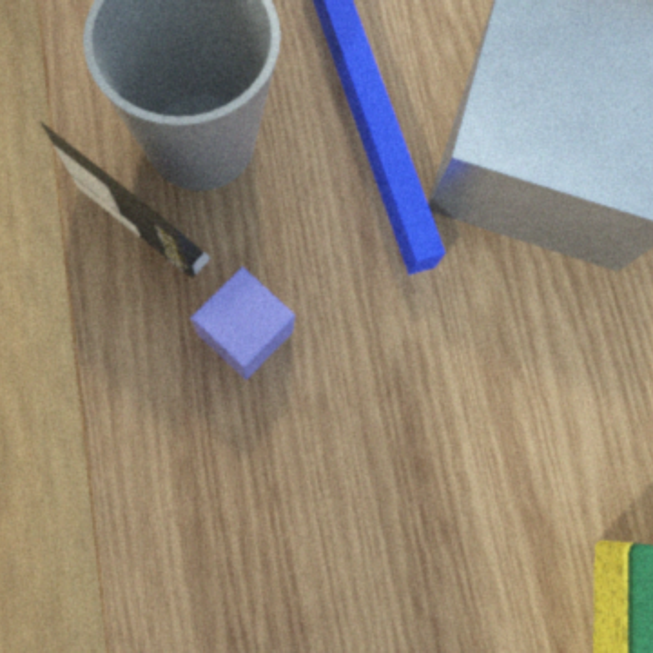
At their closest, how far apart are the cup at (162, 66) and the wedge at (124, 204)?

about 1.5 centimeters

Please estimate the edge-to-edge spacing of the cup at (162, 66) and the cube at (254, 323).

about 4.5 centimeters

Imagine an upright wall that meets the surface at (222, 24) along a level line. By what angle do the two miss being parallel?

about 8 deg

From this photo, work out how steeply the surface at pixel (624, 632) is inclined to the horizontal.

about 89 deg

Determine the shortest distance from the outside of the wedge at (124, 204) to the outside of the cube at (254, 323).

about 2.0 centimeters

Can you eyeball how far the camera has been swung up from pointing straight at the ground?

about 15 deg

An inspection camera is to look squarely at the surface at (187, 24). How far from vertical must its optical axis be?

about 82 deg

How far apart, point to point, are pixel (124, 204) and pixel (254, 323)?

about 7.1 centimeters

